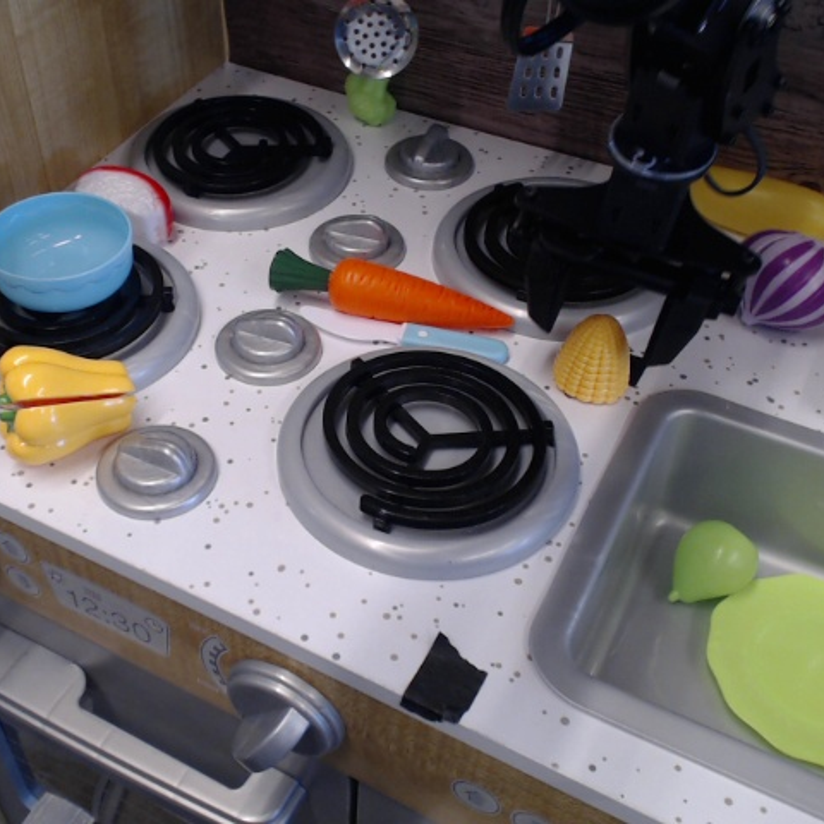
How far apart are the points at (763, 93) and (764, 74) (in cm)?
1.2
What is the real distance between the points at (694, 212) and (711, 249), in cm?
2.2
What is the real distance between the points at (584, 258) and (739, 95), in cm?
10.8
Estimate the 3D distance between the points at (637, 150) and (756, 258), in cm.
7.4
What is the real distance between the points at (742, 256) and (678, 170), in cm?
5.9
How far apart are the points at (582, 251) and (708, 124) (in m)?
0.086
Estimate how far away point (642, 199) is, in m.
0.411
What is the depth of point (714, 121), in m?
0.378
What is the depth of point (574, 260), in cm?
45.9
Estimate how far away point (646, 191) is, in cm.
40.7
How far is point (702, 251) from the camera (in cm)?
42.8
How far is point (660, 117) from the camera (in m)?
0.381
